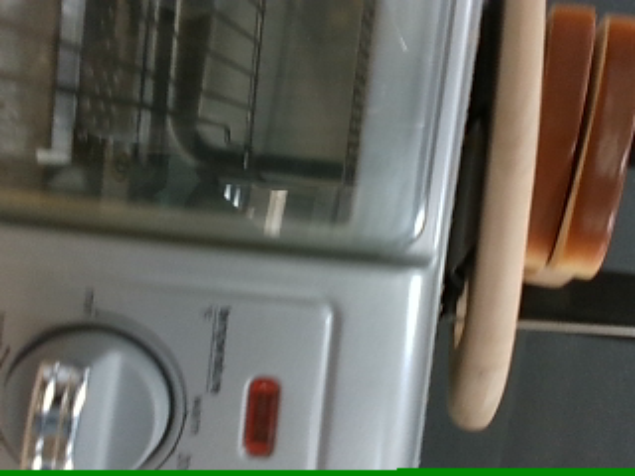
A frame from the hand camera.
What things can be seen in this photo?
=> A silver toaster oven with a knob and a red light, a pale wooden board, and some brown bread-like pieces.
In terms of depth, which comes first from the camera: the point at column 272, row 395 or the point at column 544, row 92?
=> the point at column 272, row 395
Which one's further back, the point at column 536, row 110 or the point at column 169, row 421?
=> the point at column 536, row 110
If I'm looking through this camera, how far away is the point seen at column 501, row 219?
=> about 16.4cm
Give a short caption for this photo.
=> Sideways close-up of a toaster oven
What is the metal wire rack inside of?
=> The silver toaster oven
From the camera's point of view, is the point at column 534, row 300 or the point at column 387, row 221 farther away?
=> the point at column 534, row 300
